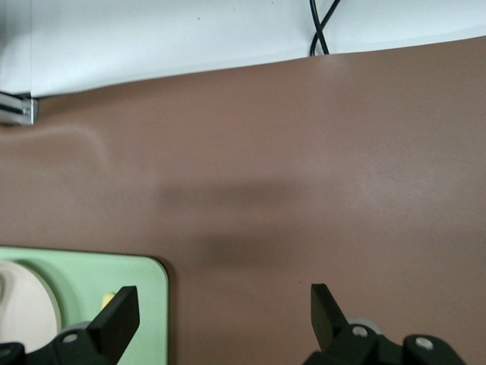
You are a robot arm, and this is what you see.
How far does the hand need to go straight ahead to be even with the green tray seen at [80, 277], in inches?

About 10.6 in along the axis.

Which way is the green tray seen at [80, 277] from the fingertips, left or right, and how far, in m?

Should be 0.236 m to the left.

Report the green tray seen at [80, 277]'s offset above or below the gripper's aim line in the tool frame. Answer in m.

Go 0.114 m down.

